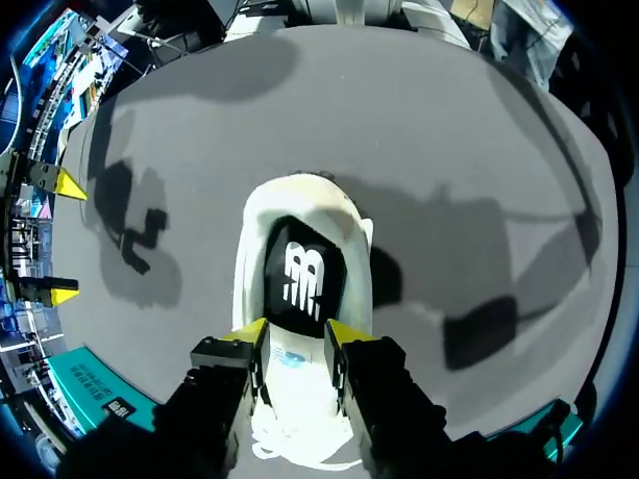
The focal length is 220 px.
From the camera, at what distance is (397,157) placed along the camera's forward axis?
0.636ft

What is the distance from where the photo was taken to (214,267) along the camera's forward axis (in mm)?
212

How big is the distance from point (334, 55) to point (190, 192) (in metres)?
0.239

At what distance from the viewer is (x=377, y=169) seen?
196 mm

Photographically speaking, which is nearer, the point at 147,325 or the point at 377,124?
the point at 377,124

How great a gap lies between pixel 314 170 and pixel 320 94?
9.2 cm

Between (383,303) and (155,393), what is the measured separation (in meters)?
0.391

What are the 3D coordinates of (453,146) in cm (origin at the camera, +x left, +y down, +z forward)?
(-14.3, -9.8, 18.7)

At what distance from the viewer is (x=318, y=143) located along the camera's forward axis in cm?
20.2

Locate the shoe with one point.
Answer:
[305,205]

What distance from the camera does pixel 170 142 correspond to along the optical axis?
22.1 cm

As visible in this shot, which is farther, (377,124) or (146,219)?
(146,219)

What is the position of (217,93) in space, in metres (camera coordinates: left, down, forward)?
(0.128, -0.189, 0.215)

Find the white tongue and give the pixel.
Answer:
[292,372]

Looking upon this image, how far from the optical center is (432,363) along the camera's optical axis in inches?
7.39

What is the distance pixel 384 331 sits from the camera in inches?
7.65

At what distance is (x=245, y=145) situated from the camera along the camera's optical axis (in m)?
0.210

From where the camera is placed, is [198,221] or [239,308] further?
[198,221]

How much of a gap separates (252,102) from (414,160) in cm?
18.7
